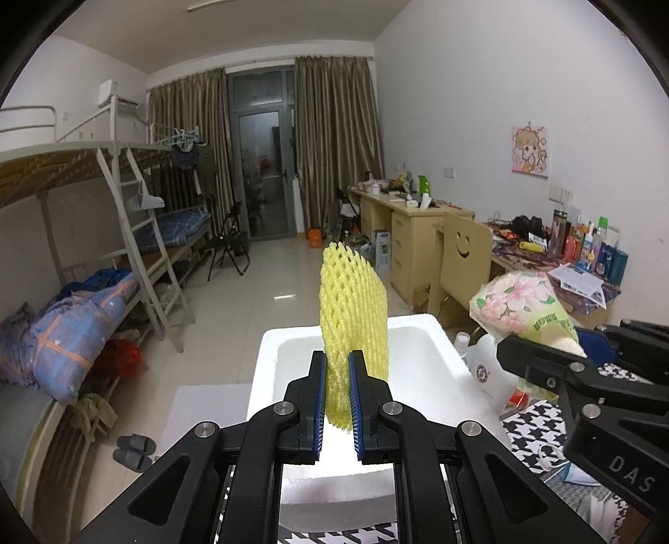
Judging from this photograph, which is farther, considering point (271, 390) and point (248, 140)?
point (248, 140)

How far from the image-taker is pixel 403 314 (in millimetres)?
1854

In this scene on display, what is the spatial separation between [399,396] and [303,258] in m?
2.718

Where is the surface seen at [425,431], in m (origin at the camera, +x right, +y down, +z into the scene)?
(0.026, 0.042, 0.065)

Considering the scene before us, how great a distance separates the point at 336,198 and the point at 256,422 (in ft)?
10.477

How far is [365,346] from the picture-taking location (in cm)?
13.7

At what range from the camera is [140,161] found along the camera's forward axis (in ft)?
5.947

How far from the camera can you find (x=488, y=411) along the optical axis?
0.481ft

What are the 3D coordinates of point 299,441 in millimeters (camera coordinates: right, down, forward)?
(-11, 45, 68)

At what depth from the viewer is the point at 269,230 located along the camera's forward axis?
363.6 cm

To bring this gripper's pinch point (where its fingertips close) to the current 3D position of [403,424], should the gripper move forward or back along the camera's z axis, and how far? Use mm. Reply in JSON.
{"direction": "back", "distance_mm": 61}

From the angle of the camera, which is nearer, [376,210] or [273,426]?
[273,426]

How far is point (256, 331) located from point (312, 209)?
2.169m

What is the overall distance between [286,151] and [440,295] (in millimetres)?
2922

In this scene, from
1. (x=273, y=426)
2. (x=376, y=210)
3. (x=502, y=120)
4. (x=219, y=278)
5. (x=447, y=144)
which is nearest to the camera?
(x=273, y=426)

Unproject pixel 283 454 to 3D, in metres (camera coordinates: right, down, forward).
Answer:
(-0.016, 0.049, 0.065)

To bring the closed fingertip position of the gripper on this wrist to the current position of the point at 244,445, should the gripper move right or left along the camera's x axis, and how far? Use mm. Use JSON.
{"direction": "left", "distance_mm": 25}

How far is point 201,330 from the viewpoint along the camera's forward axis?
1751 mm

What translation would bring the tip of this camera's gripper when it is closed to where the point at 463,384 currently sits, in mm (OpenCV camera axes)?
(99, 38, 44)

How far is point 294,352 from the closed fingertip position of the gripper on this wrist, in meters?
0.121

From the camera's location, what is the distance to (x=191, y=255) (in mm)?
2652

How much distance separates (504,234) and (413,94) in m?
2.007

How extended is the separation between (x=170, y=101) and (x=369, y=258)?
11.511 ft

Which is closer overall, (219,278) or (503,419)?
(503,419)

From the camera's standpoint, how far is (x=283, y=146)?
122.22 inches

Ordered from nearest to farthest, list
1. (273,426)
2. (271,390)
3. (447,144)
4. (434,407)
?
(273,426), (271,390), (434,407), (447,144)

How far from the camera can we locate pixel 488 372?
23.8 centimetres
